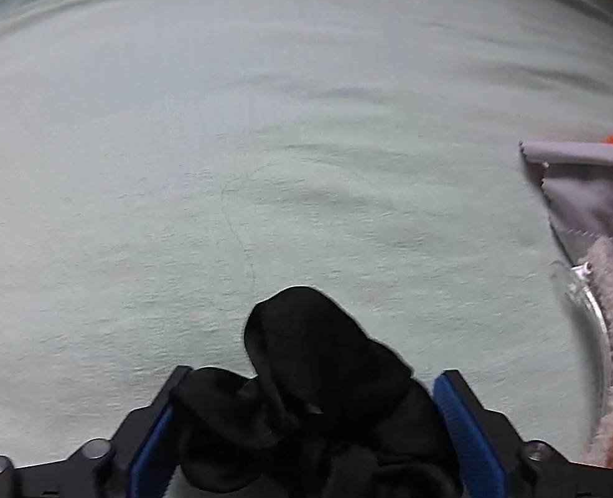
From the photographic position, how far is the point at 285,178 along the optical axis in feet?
0.51

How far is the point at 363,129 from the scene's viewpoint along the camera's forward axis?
174 mm

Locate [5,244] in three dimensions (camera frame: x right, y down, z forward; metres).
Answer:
(-0.131, -0.004, 0.129)

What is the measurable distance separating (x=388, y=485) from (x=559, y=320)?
0.336ft

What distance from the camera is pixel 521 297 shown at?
13.4 cm

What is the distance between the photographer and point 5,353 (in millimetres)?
106

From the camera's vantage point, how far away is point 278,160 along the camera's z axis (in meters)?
0.16

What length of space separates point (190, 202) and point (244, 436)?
93 millimetres

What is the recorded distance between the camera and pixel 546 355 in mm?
121

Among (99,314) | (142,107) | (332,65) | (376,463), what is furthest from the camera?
(332,65)

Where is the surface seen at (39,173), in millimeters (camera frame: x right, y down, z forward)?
(-129, -38, 150)

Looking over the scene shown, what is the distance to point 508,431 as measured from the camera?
0.238ft

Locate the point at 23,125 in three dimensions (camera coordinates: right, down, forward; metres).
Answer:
(-0.163, -0.074, 0.168)

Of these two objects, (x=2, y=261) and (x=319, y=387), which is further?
(x=2, y=261)

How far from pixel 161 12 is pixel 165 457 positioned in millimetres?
294

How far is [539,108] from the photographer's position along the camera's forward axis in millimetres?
205

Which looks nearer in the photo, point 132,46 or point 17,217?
point 17,217

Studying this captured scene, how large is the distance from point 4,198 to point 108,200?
0.06 m

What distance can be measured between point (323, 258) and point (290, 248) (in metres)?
0.01

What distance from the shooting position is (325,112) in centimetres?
17.8

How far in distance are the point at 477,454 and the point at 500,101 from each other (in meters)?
0.21

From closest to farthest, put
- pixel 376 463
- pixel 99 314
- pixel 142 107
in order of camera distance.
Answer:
pixel 376 463 < pixel 99 314 < pixel 142 107
